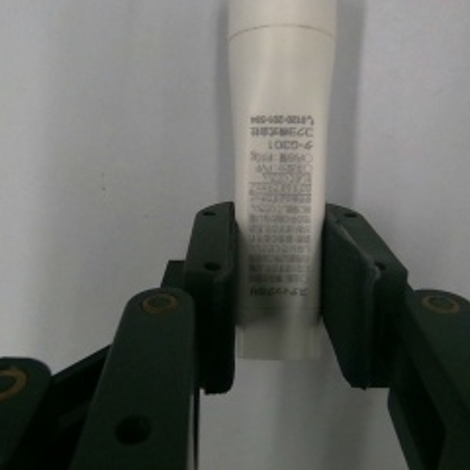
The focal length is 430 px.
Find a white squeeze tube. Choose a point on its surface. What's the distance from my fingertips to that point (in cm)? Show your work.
Where the fingertips would meet: pixel (283, 263), depth ~ 11.4 cm
White squeeze tube: pixel (282, 30), depth ~ 8.4 cm
Ahead = object depth - fingertip depth = 8.4 - 11.4 = -3.0 cm
Right of the fingertips ~ -0.2 cm
Down from the fingertips ~ -4.8 cm
Distance = sqrt(ahead**2 + right**2 + down**2) = sqrt((-3.0)**2 + (-0.2)**2 + (-4.8)**2) = 5.7 cm
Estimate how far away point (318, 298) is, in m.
0.094
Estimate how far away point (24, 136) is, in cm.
12.2
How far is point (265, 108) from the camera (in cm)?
8.8
